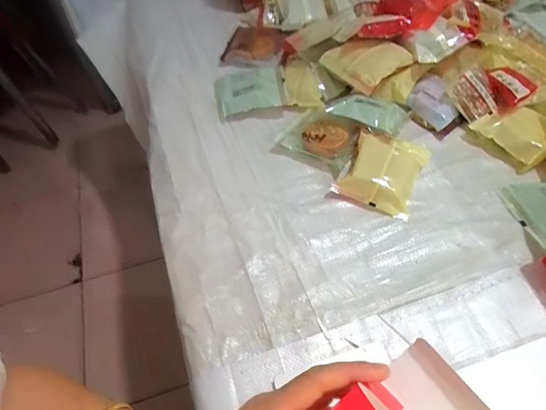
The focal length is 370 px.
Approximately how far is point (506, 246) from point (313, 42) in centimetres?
43.2

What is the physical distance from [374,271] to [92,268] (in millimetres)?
1305

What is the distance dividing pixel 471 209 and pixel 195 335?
40.2cm

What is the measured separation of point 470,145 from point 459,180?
2.86 inches

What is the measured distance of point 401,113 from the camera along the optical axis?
59.3cm

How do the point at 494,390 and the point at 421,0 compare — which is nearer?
the point at 494,390

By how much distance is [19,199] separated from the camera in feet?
5.067

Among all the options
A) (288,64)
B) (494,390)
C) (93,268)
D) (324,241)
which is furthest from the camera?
(93,268)

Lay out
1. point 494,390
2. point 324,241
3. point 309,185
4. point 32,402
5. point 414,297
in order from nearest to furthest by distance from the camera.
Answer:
point 32,402 → point 494,390 → point 414,297 → point 324,241 → point 309,185

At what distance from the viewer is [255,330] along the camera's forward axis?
44.6 cm

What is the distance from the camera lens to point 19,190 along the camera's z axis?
5.061 feet

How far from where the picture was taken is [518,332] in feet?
1.375

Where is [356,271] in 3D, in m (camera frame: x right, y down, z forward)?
(0.108, 0.085, 0.482)

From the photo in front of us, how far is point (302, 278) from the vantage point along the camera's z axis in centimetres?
48.2

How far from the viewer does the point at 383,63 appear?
1.933 ft

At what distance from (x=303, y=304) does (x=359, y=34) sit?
1.378ft

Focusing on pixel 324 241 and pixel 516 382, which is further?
pixel 324 241

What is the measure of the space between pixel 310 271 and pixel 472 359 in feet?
0.671

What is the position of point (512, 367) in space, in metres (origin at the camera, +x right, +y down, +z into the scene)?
(0.257, 0.174, 0.402)

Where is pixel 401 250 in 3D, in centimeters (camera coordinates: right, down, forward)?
(16.7, 5.9, 48.9)

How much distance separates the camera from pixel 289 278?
1.581ft

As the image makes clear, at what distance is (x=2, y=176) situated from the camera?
1.547m

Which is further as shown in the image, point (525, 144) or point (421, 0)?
point (421, 0)
